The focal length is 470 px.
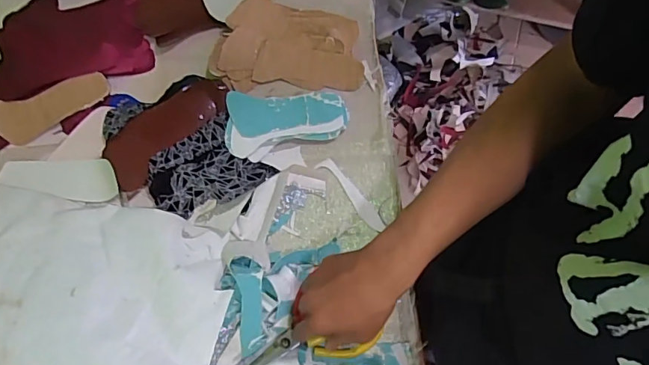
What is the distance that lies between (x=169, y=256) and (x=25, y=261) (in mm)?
179

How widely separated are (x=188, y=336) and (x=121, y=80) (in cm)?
39.3

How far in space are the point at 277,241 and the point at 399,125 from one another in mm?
1007

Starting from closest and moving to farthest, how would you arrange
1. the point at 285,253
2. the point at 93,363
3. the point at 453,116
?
the point at 93,363 → the point at 285,253 → the point at 453,116

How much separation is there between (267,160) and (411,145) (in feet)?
3.104

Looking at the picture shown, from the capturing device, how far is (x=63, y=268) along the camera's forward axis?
59.4cm

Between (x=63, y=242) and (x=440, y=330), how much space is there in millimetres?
487

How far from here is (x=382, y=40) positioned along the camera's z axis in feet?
5.504

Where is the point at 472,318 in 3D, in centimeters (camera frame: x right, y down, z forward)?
(14.4, 13.2, 45.2)

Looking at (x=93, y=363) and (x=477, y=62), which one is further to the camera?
(x=477, y=62)

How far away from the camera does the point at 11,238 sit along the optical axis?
1.999 ft

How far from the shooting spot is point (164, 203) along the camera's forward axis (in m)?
0.639

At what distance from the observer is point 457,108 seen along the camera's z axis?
5.135ft

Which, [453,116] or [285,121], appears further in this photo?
[453,116]

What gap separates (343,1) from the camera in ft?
2.639

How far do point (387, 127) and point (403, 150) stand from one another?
0.845 meters

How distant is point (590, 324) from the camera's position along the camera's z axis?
282 mm

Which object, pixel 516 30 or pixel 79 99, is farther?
pixel 516 30

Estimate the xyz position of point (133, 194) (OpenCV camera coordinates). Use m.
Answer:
(-0.259, 0.016, 0.637)

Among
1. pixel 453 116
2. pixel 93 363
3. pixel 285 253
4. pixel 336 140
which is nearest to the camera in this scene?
pixel 93 363

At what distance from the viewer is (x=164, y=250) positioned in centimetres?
61.3

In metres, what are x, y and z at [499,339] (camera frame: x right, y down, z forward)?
(0.159, 0.142, 0.419)

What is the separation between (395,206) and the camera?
66.9 centimetres
